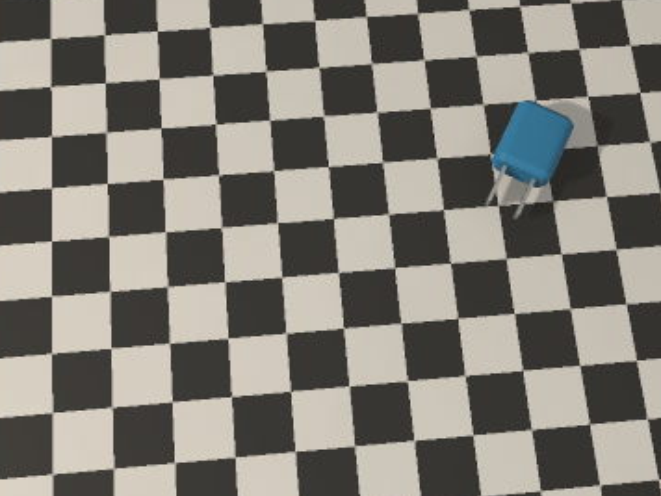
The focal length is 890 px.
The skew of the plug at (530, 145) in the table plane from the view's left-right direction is 64 deg.
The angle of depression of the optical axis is 74 deg.
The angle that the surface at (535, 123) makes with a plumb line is 90 deg.
